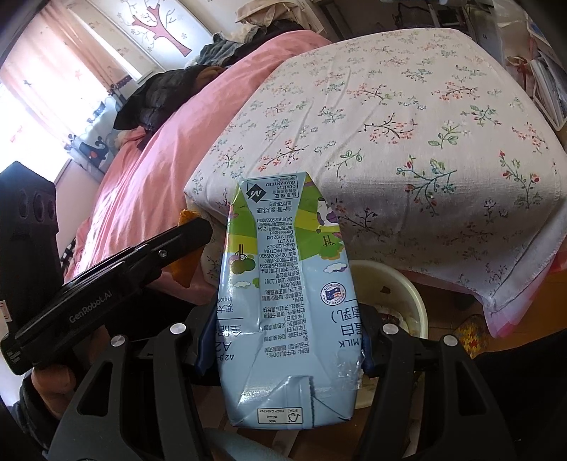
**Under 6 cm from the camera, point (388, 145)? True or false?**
False.

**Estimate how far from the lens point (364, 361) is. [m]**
0.065 m.

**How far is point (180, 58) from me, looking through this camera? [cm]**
Point (180, 58) sits about 115.5 cm away.

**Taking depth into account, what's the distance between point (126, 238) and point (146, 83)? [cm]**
The distance is about 122.7 cm.

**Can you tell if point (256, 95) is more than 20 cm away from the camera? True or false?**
True.

